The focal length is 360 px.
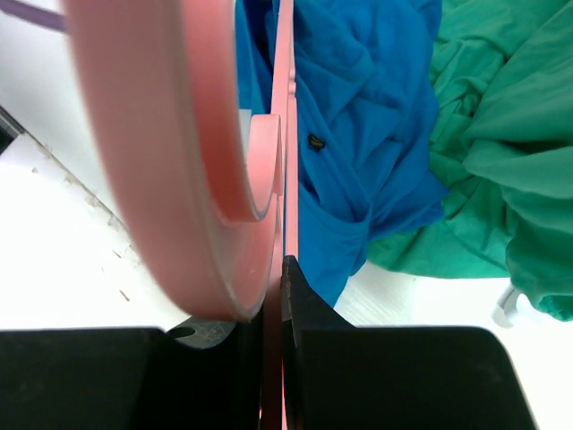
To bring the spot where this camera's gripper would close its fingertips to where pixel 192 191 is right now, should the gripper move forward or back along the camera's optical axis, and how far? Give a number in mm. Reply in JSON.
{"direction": "back", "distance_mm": 103}

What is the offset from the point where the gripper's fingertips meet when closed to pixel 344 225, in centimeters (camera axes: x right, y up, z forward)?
(5.8, 1.2, 18.6)

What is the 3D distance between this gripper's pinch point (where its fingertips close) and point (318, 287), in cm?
20.9

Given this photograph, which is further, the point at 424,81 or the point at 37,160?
the point at 37,160

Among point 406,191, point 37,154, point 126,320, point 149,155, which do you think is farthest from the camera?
point 37,154

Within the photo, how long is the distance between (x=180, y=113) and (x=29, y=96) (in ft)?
1.703

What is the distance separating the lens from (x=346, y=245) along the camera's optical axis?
338 mm

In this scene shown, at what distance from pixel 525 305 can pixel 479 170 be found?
0.672 ft

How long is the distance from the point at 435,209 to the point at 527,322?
0.150 m

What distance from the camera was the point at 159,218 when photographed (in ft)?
0.159

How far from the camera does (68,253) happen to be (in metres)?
0.404

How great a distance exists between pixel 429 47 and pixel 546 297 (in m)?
0.264

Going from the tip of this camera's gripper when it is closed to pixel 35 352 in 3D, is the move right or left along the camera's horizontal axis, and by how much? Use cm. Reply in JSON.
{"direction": "left", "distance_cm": 1.9}

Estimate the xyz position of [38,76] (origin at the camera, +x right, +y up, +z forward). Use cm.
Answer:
(-31.2, 17.6, 43.7)

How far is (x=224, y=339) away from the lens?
6.4cm

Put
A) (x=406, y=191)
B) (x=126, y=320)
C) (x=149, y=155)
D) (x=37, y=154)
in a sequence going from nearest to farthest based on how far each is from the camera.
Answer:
(x=149, y=155) < (x=406, y=191) < (x=126, y=320) < (x=37, y=154)

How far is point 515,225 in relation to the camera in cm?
32.6

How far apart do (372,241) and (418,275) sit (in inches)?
2.74

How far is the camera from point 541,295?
0.178m

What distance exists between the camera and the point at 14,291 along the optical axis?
15.90 inches

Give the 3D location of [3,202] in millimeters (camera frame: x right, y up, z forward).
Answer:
(-341, 19, 419)

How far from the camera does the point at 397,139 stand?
0.337 m

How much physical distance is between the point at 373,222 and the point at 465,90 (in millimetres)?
172

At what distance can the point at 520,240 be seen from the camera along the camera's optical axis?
26.0cm

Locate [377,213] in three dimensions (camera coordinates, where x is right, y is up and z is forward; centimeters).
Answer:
(8.7, 0.4, 34.6)

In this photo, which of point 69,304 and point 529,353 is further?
point 69,304

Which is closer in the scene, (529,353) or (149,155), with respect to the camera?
(149,155)
